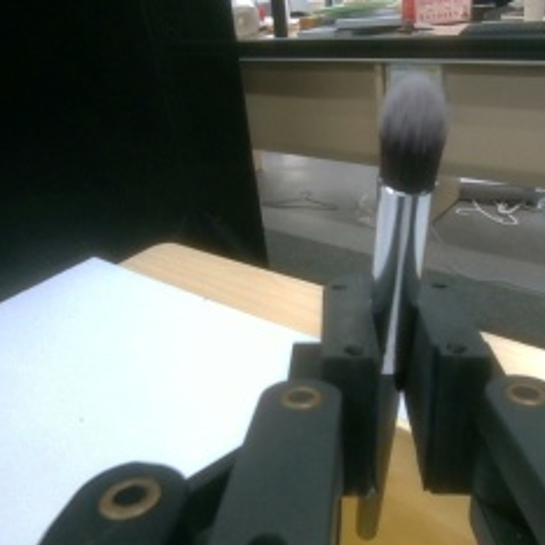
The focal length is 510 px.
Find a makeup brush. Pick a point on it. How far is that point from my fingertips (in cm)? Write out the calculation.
Where the fingertips would meet: pixel (378, 310), depth ≈ 11.2 cm
Makeup brush: pixel (412, 111), depth ≈ 6.9 cm
Forward = object depth - fingertip depth = 6.9 - 11.2 = -4.3 cm
Right of the fingertips ≈ 0.1 cm
Down from the fingertips ≈ -3.0 cm
Total distance = √(forward² + right² + down²) = √((-4.3)² + 0.1² + (-3.0)²) = 5.2 cm
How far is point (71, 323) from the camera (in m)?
0.471
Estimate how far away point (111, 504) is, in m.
0.054
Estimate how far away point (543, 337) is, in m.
1.407
